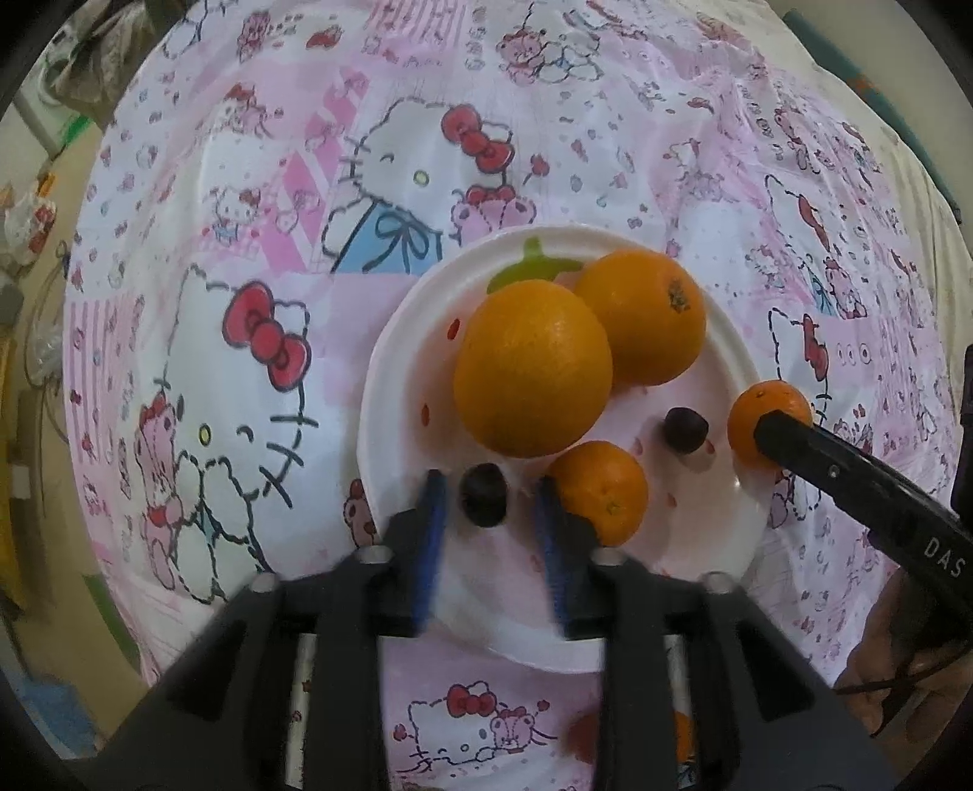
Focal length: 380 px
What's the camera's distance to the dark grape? 11.8 cm
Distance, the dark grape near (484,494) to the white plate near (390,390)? 5.1 cm
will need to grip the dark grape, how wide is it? 1.6 cm
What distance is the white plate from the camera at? 13.3 cm
